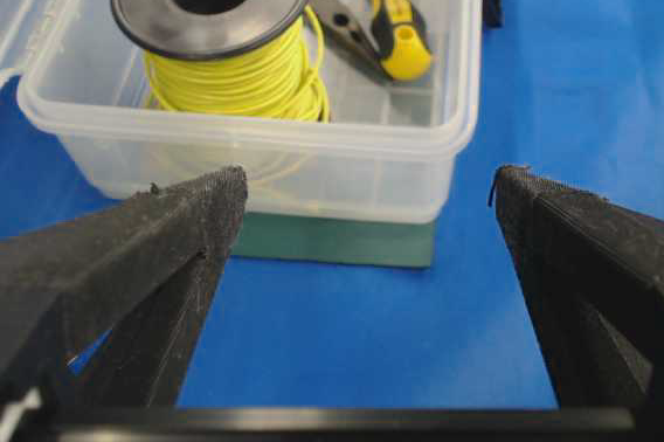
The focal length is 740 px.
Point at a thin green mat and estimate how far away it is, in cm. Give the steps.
Pixel: (333, 239)
Edge pixels: (333, 264), (335, 219)
Apparent span = √((335 - 333)² + (264 - 219)²) = 45 px
True span ≈ 2.1 cm
Depth = focal length · true span / apparent span = 740 · 2.1 / 45 = 34.5 cm
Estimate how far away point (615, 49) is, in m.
0.399
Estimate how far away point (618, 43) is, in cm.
40.1
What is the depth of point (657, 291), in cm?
9.1
